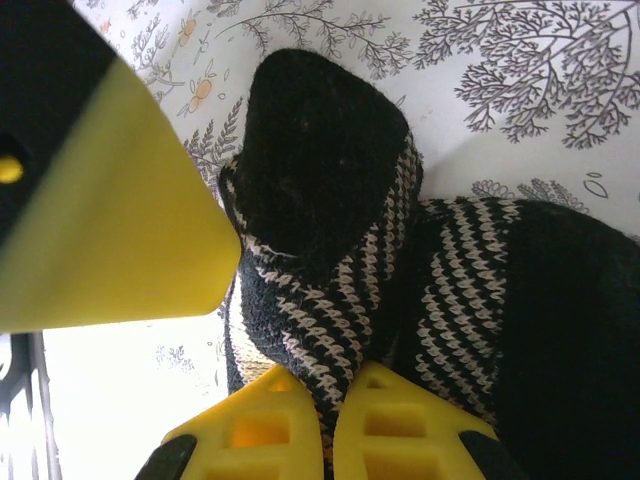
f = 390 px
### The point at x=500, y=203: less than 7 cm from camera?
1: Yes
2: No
2

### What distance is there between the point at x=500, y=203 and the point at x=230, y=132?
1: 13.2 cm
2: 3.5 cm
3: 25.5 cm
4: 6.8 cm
1

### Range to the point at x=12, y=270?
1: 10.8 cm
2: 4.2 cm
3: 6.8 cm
2

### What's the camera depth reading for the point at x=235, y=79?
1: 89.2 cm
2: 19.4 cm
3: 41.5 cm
2

